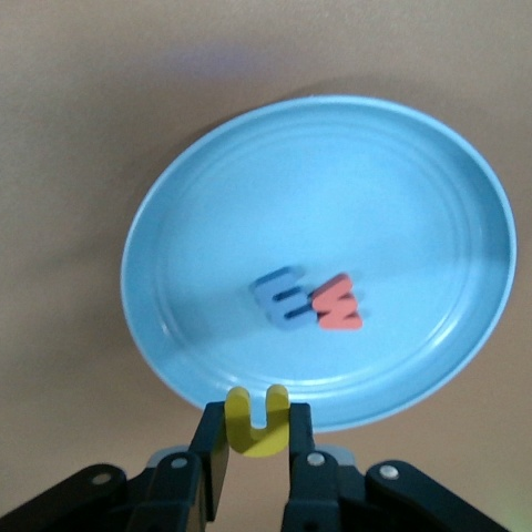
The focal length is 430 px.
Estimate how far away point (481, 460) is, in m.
0.34
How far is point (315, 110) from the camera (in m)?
0.18
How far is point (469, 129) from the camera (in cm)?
20.2
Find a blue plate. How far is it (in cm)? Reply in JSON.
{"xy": [321, 185], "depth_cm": 20.8}
